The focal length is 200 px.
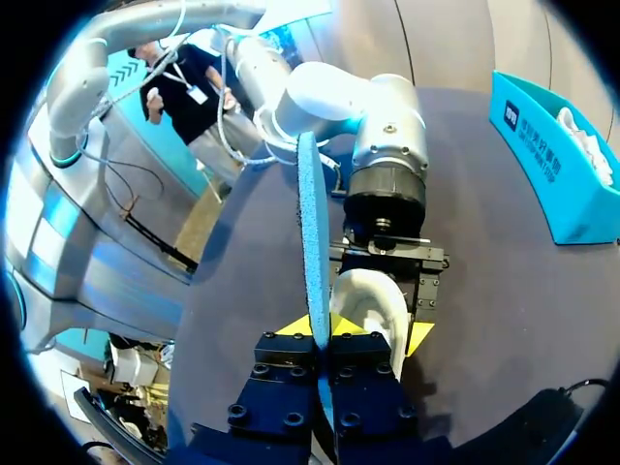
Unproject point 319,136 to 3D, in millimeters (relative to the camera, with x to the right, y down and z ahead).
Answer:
(-6, -144, 262)

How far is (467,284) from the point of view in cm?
19.6

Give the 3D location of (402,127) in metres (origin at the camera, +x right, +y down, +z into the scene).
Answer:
(0.090, -0.127, 0.196)

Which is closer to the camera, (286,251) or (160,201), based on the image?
(286,251)

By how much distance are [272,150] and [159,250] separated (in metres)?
1.06

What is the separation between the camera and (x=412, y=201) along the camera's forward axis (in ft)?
0.44

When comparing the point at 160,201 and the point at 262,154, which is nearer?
the point at 262,154

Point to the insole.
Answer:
(312, 243)

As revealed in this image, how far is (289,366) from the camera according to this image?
72 mm

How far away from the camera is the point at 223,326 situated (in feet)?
0.88

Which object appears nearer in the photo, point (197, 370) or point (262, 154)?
point (197, 370)

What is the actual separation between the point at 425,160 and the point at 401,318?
17.4cm

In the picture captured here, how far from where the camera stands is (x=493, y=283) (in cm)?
18.1

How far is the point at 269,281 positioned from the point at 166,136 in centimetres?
228.2

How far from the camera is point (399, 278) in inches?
9.03

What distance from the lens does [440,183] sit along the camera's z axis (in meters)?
0.28

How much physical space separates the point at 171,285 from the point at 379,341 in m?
0.74

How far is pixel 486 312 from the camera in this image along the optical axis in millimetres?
169
